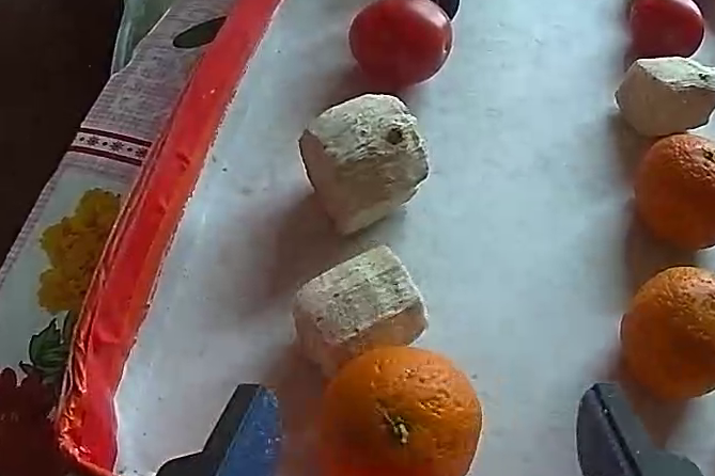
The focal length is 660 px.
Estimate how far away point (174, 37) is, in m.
0.225
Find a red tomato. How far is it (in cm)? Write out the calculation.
Position in the image: (403, 40)
Endpoints: (354, 55), (450, 23)
Size in pixels = sqrt((450 - 354)^2 + (55 - 23)^2) = 101 px
Actual size ≈ 3.4 cm
Distance = focal length * actual size / size in pixels = 660 * 3.4 / 101 = 22.2 cm
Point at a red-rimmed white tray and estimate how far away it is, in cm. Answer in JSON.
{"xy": [522, 247], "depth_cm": 19.1}
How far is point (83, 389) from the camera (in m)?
0.116
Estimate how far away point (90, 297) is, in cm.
12.7
